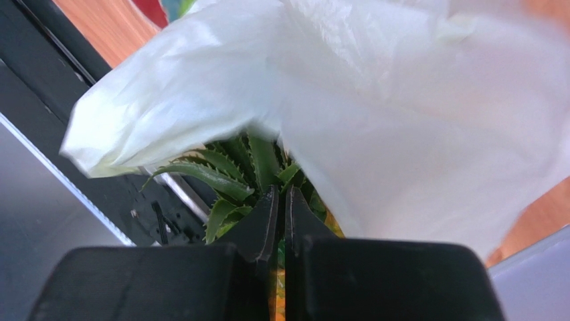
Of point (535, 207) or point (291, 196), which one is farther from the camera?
point (535, 207)

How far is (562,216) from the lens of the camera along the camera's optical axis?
0.380 meters

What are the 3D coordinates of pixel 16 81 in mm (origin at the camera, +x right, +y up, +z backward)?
(-327, 94, -353)

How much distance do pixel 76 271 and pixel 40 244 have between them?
20.59 inches

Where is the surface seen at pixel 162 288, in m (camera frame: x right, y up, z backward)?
(-0.013, -0.014, -0.031)

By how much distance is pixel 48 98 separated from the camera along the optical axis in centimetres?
35.8

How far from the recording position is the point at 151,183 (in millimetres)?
386

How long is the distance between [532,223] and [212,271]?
498 mm

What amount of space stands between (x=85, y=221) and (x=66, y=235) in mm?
41

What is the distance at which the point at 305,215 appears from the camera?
0.102 m

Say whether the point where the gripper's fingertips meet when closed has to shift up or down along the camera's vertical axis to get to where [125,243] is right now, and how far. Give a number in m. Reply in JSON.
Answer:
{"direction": "down", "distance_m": 0.106}

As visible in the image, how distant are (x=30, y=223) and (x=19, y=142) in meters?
0.122

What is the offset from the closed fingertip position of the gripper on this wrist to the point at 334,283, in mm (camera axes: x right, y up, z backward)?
(7, 4, 118)

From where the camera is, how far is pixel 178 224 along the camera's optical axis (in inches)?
15.65

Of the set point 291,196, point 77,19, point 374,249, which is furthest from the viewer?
point 77,19

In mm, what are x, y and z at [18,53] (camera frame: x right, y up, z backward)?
(-316, 126, -344)

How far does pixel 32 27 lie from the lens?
1.104 feet

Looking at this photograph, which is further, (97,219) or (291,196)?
(97,219)

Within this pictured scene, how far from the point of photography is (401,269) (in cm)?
3.2

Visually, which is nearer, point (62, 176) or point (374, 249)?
point (374, 249)

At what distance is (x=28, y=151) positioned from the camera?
37.8cm

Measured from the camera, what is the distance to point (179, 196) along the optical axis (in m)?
0.394

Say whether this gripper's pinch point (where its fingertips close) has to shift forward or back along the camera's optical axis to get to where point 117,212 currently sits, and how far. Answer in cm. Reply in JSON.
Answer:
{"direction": "forward", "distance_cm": 24.8}

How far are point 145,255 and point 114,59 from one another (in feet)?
1.262

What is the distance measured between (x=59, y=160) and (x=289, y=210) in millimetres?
404

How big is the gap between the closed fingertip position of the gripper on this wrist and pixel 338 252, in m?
0.116

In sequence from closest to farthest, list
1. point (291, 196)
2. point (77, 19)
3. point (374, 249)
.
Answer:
1. point (374, 249)
2. point (291, 196)
3. point (77, 19)
